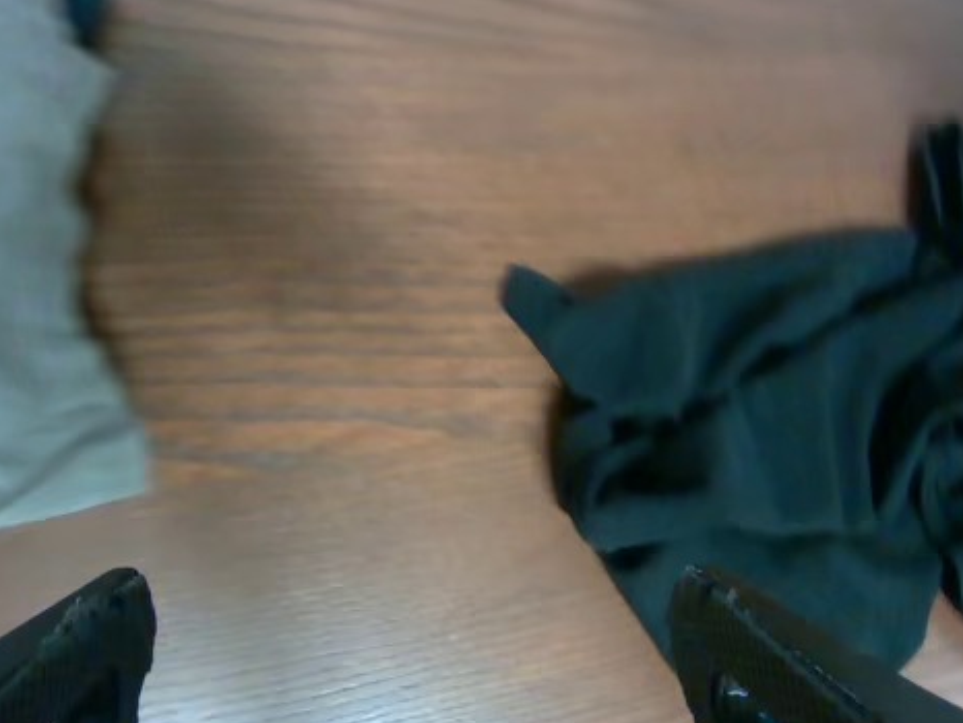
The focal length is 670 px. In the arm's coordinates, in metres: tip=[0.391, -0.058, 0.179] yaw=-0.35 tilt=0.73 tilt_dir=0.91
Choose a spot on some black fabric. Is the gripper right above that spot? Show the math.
Black fabric: at (815, 434)
Spot straight below the gripper: (287, 547)
Offset right in the picture ~ 0.247 m
Offset up in the picture ~ 0.054 m
Picture right, in the arm's axes = (cos(yaw), sin(yaw)) = (cos(-0.35), sin(-0.35)) = (0.939, -0.343)
Picture up, in the arm's axes = (-sin(yaw), cos(yaw)) = (0.343, 0.939)
Move = offset right * picture right + offset up * picture up = 0.247 * (0.939, -0.343) + 0.054 * (0.343, 0.939) = (0.250, -0.034) m
Target = tip + move = (0.391, -0.058) + (0.250, -0.034) = (0.641, -0.092) m
Distance to move = sqrt(0.250**2 + (-0.034)**2) = 0.252 m
Lined up (within 0.02 m)? 0.252 >= 0.02, so no
